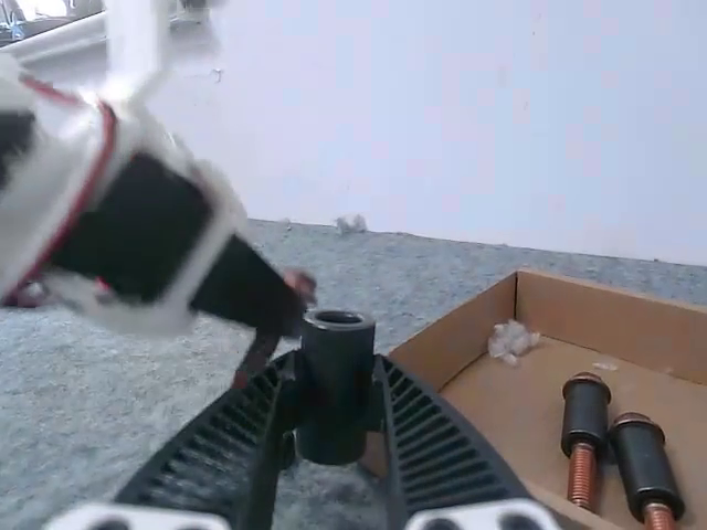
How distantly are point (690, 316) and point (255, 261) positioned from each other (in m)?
0.220

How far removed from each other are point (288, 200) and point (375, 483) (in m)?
0.395

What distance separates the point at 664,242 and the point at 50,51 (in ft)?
2.425

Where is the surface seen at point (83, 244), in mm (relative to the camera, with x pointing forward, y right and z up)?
(107, -56, 3)

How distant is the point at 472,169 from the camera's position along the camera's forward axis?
0.430 metres

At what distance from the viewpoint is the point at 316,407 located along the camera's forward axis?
12.0cm

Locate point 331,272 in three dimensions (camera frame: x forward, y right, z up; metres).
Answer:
(0.426, -0.013, -0.011)

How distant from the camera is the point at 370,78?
1.471 ft

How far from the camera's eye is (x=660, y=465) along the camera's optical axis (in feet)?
0.603

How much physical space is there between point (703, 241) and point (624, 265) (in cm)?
5.2

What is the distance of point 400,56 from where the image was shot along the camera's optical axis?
425 millimetres

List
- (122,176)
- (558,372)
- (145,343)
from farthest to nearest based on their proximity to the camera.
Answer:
(145,343), (558,372), (122,176)

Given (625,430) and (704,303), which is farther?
(704,303)

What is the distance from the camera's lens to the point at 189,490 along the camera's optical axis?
0.078 meters

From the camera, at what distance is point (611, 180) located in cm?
37.5

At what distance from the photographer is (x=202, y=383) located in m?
0.293

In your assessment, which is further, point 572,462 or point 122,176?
point 572,462

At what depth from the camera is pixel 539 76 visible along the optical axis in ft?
1.224

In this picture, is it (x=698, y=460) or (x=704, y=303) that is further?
(x=704, y=303)

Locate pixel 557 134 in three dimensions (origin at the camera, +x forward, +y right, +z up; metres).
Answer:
(0.383, 0.160, 0.096)

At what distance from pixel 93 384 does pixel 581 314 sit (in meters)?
0.289

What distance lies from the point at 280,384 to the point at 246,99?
0.482 m

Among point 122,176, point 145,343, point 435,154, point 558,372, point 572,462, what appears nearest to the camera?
point 122,176
